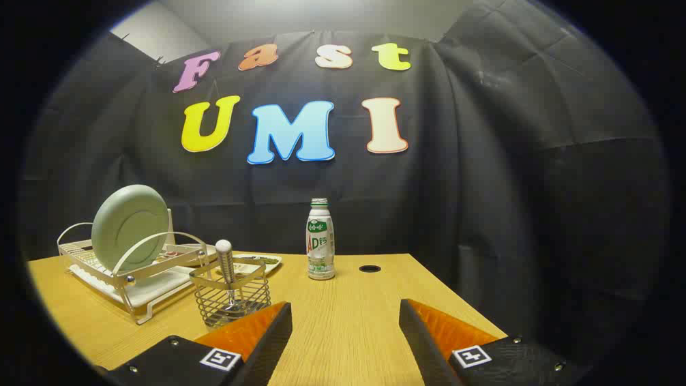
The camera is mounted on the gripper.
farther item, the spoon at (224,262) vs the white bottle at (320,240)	white bottle
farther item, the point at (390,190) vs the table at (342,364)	point at (390,190)
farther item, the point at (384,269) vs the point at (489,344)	point at (384,269)
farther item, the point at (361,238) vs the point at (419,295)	point at (361,238)
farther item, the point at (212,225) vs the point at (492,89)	point at (212,225)
